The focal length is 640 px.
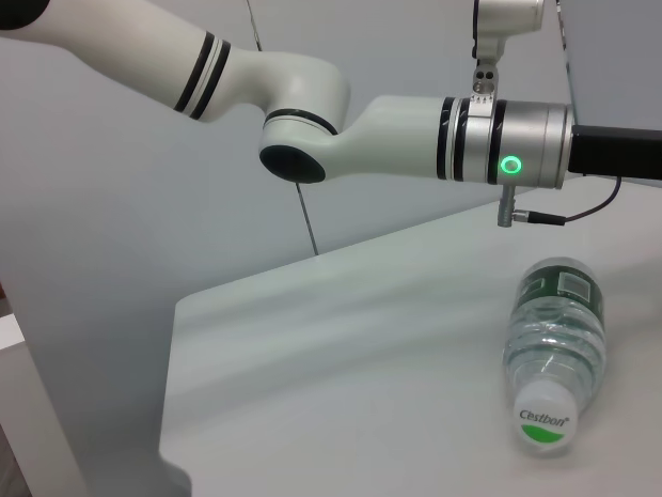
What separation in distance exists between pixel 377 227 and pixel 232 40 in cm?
31.0

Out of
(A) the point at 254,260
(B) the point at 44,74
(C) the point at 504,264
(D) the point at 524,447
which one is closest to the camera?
(D) the point at 524,447

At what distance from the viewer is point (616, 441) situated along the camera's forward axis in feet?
1.166

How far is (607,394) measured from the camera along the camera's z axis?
40.1 cm

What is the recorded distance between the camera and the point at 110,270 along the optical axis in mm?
847

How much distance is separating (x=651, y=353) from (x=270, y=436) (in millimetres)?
265

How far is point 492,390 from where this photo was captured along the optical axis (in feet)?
1.439

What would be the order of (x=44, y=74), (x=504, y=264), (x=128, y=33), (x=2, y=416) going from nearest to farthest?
(x=128, y=33) < (x=504, y=264) < (x=44, y=74) < (x=2, y=416)

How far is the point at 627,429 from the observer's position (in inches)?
14.31

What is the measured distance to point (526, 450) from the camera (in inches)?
14.51

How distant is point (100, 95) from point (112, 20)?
14.72 inches

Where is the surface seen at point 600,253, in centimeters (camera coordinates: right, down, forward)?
(26.1, 0.5, 62.5)

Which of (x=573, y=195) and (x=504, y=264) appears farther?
(x=573, y=195)

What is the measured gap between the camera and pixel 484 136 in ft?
1.394

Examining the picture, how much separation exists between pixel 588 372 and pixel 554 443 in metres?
0.054

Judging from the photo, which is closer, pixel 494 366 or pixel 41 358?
pixel 494 366

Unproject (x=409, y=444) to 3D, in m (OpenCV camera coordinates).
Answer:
(0.049, 0.122, 0.403)

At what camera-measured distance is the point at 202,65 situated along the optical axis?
478 millimetres

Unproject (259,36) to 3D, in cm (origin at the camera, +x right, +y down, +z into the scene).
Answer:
(-8.9, -26.4, 81.3)

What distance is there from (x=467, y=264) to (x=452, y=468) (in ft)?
1.147

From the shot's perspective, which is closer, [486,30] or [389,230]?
[486,30]

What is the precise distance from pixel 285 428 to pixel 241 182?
0.456m

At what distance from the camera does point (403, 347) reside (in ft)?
1.762
